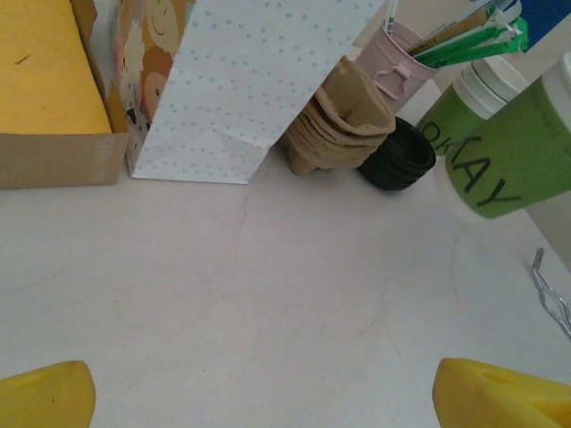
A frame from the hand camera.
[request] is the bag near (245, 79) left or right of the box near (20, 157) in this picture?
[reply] right
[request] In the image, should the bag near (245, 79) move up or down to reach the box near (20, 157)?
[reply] down
